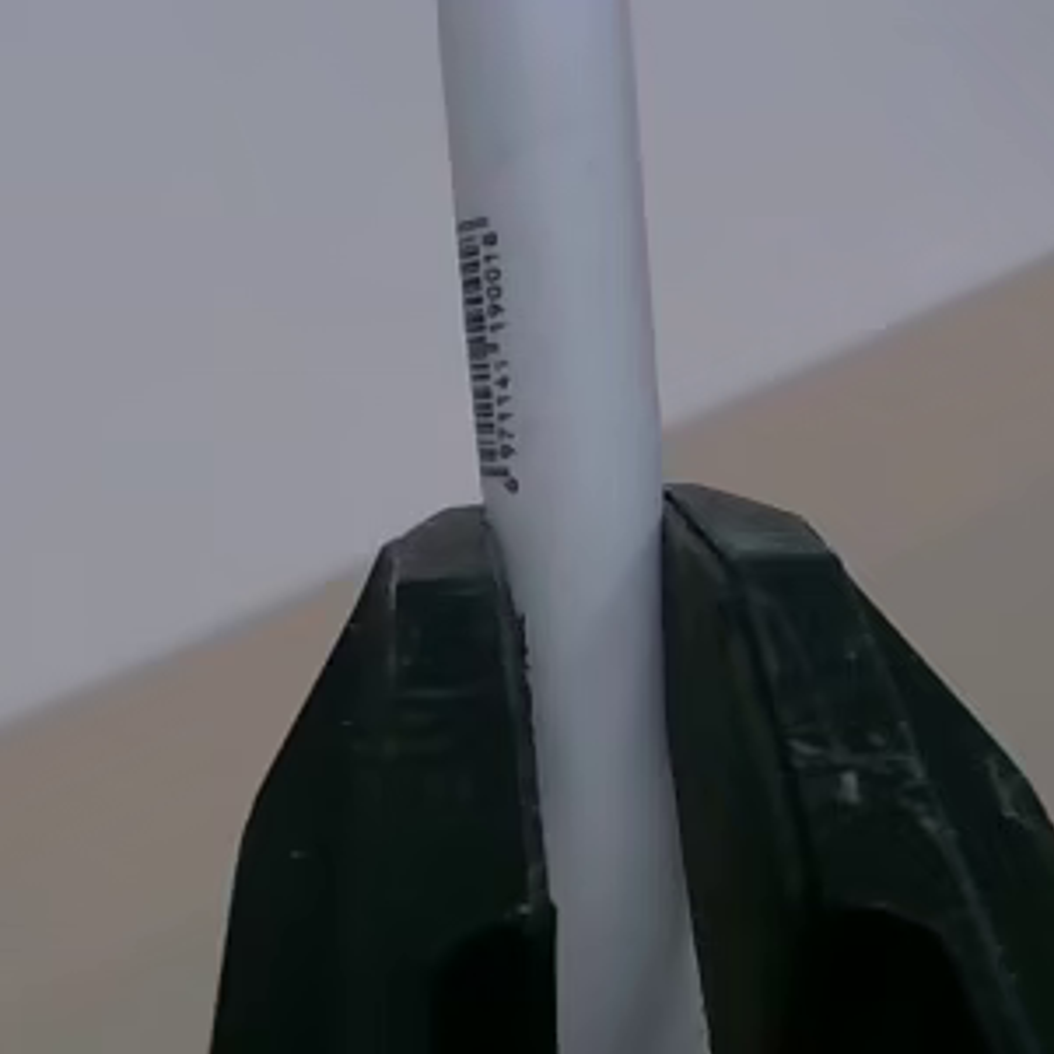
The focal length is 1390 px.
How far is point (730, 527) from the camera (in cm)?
8.7
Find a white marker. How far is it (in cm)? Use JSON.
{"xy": [534, 33], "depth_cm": 9.2}
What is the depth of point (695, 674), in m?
0.082
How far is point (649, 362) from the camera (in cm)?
9.5
